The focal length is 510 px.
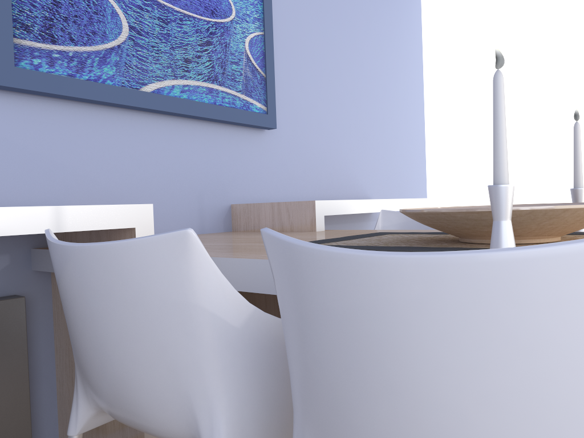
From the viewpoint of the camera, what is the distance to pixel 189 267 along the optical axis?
0.76 metres

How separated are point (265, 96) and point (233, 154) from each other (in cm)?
32

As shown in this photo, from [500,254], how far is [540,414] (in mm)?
150

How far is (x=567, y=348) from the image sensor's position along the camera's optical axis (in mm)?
428

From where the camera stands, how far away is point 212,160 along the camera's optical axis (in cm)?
218

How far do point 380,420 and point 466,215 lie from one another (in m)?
0.58

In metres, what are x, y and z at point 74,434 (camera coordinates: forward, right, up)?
(1.04, -0.44, -0.44)

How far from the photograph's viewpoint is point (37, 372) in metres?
1.58

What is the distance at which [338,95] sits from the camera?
2978mm

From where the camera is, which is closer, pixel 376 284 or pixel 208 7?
pixel 376 284

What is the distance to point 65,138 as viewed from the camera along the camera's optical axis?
1660 millimetres

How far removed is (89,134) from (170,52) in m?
0.46

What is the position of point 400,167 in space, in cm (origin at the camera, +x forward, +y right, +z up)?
(362, 78, 37)

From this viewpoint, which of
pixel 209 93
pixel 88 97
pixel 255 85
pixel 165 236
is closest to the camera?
pixel 165 236

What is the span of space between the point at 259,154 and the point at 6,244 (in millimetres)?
1208

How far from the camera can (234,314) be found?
81 cm

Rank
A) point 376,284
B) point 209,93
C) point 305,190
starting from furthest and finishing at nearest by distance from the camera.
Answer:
point 305,190 > point 209,93 > point 376,284

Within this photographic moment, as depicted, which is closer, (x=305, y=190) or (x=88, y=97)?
(x=88, y=97)

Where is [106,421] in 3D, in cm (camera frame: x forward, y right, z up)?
(109, -40, -43)

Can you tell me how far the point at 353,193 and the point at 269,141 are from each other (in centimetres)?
82

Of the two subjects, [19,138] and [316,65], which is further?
[316,65]

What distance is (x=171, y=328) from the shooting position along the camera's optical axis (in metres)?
0.78

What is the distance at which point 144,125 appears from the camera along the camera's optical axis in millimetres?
1904
